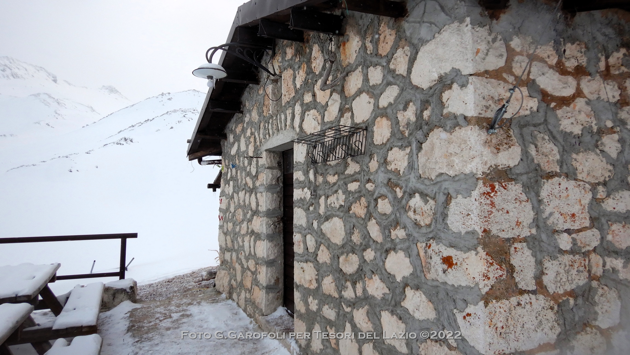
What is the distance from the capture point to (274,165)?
12.5 feet

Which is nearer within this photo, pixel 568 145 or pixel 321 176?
pixel 568 145

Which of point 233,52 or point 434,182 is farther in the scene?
point 233,52

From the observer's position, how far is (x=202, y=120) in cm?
496

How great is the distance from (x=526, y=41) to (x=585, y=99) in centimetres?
48

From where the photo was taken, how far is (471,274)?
1520mm

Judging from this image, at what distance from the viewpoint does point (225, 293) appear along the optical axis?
4.90 m

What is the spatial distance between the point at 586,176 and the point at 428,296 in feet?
3.33

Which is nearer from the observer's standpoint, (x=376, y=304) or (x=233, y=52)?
(x=376, y=304)

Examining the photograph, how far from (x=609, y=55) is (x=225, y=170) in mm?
4589

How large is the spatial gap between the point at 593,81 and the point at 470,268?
4.05ft

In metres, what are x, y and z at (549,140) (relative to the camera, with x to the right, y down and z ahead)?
(1.14, -0.18, 1.70)

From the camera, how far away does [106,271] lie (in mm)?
11602

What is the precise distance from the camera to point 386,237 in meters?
1.96

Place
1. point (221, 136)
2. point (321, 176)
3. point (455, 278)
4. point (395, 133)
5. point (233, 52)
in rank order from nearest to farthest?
1. point (455, 278)
2. point (395, 133)
3. point (321, 176)
4. point (233, 52)
5. point (221, 136)

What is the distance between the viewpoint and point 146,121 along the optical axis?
35.6 metres

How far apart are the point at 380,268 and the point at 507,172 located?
0.85m

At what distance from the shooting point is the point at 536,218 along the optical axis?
1627 millimetres

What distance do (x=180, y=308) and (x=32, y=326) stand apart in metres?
1.69

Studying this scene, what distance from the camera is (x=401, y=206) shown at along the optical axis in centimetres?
185

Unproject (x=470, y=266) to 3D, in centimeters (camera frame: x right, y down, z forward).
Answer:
(68, 39, 152)

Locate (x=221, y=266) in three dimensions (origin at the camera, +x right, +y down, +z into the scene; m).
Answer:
(-1.41, 1.33, 5.25)

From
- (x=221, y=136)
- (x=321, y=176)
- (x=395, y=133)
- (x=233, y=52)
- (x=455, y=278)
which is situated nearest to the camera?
(x=455, y=278)
